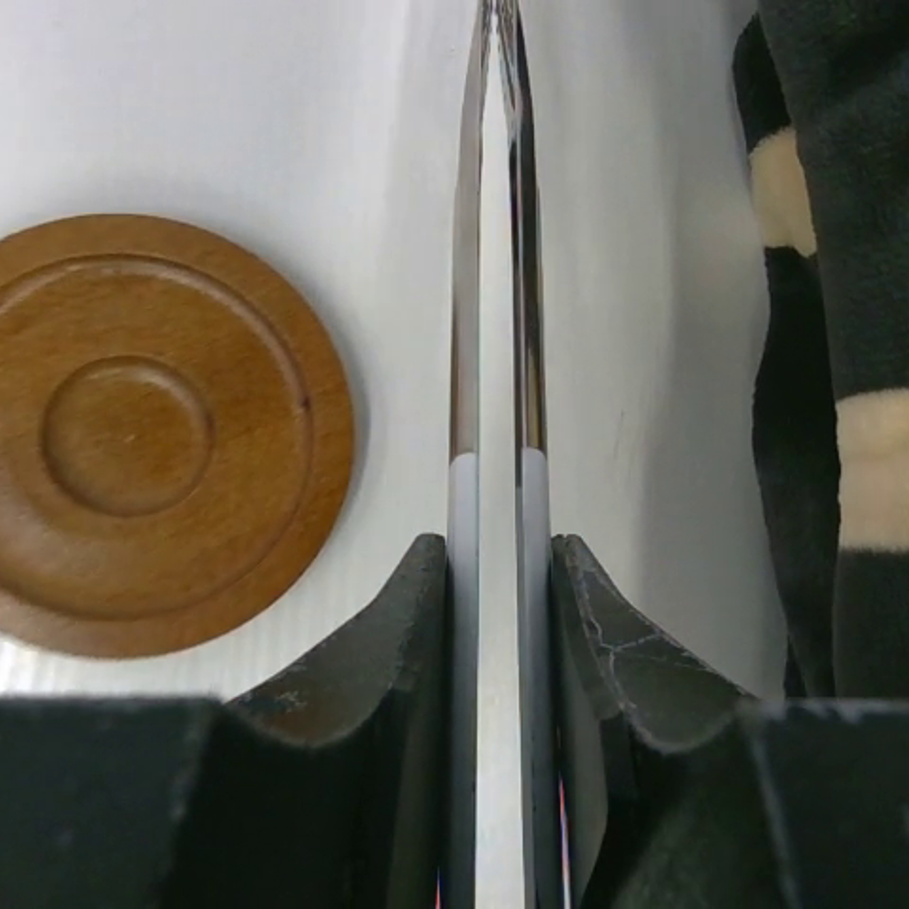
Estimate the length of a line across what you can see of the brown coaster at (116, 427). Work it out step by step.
Physical size: about 10.8 cm
Opposite edges: (114, 216), (114, 656)
Size in pixels = 656 - 216 = 440 px
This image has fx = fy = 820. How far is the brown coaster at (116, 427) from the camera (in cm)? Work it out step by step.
Distance from the camera = focal length * physical size / size in pixels = 820 * 10.8 / 440 = 20.1 cm
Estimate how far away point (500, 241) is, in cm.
23.3
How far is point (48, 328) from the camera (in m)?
0.198
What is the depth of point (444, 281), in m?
0.229
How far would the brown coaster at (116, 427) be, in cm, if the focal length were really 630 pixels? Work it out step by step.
Distance from the camera = focal length * physical size / size in pixels = 630 * 10.8 / 440 = 15.5 cm
